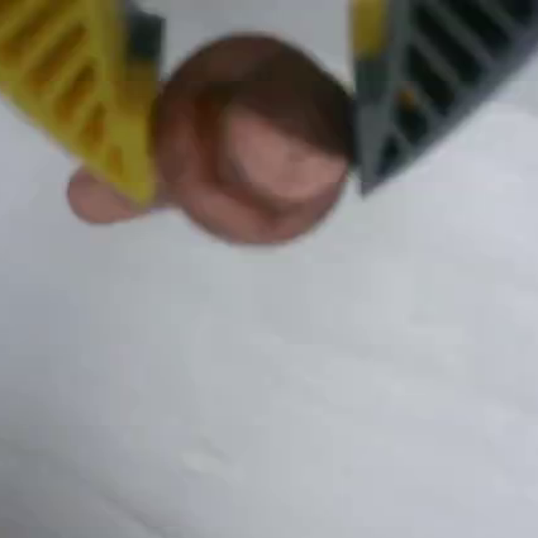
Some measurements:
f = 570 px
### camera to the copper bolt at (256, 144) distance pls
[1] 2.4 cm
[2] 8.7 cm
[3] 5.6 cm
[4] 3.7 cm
[2]

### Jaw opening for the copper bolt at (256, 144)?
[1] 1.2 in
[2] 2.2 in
[1]

